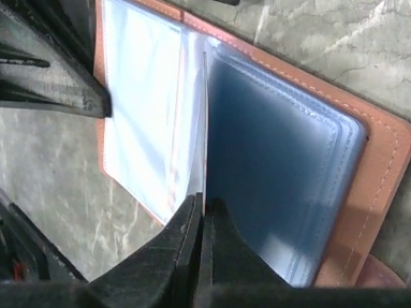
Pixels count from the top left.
<question>Pixel 206,46 and pixel 25,182: how much farther off is the second one? Round it.</question>
<answer>28 cm</answer>
<question>Which one is more distant from the lens: pixel 71,221 or pixel 212,113?</question>
<answer>pixel 71,221</answer>
<question>Under 50 cm from the camera, pixel 52,60?</question>
<answer>yep</answer>
<question>What's the depth of pixel 333,222 in this frame? Round it.</question>
<answer>13 cm</answer>
